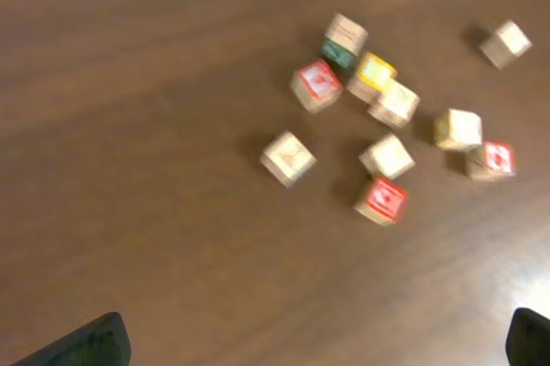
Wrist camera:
1. Is the pale block located at x=458, y=124 right of the gripper or left of it?
right
